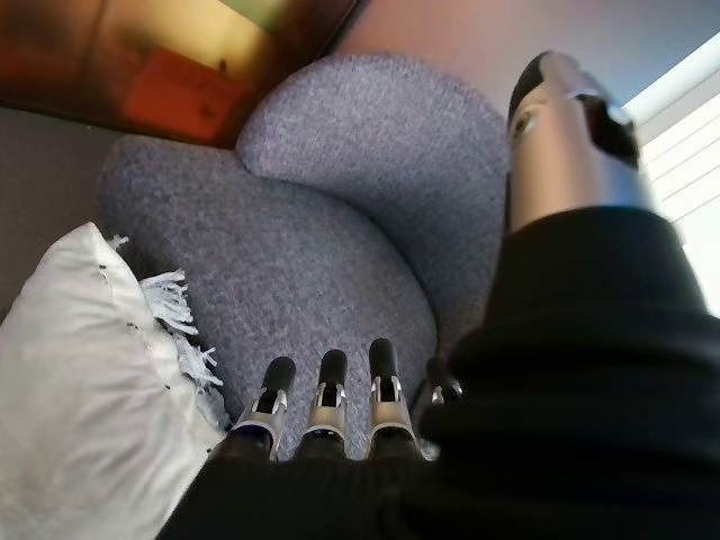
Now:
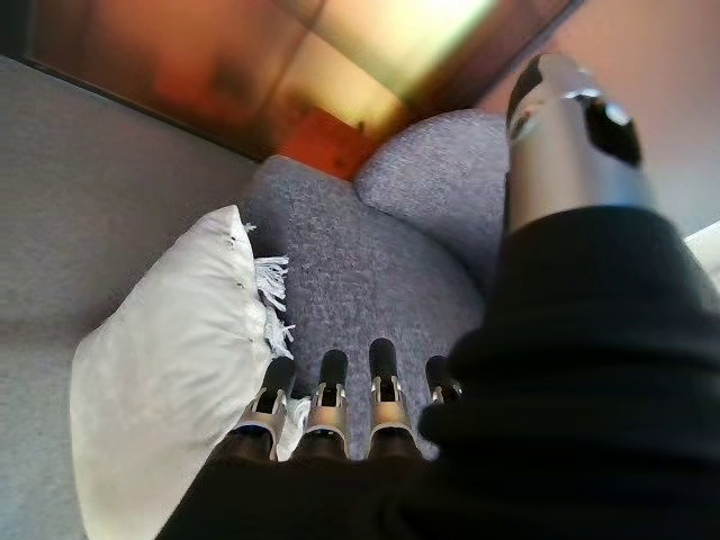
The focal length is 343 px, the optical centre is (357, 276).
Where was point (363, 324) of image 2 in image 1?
[291, 322]
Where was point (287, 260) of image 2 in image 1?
[183, 274]
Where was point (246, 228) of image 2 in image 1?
[116, 245]
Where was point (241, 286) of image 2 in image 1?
[133, 326]
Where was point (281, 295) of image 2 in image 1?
[188, 318]
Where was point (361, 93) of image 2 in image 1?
[213, 24]
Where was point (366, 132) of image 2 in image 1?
[229, 71]
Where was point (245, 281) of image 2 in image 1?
[137, 318]
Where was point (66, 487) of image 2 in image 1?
out of view
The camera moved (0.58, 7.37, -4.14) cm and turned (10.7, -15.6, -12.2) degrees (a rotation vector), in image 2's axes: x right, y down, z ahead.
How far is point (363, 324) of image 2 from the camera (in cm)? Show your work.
In image 1: (291, 322)
Lens distortion: small
With the camera's turn undone = (291, 322) rotated by (-10.7, 15.6, 12.2) degrees = (369, 382)
Shift in y = 382 - 324 = 58 px
Pixels from centre = 382 - 276 = 106 px
Depth = (focal length * move down - pixels from centre * move ahead) / shift = (343 * 7.37 - 106 * (-4.14)) / 58 = (2527.91 - (-438.84)) / 58 = 2966.75 / 58 = 51.2 cm
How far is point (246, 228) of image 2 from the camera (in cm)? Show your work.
In image 1: (116, 245)
Lens distortion: small
With the camera's turn undone = (116, 245) rotated by (-10.7, 15.6, 12.2) degrees = (240, 275)
Shift in y = 275 - 228 = 47 px
Pixels from centre = 275 - 276 = -1 px
Depth = (focal length * move down - pixels from centre * move ahead) / shift = (343 * 7.37 - (-1) * (-4.14)) / 47 = (2527.91 - 4.14) / 47 = 2523.77 / 47 = 53.7 cm
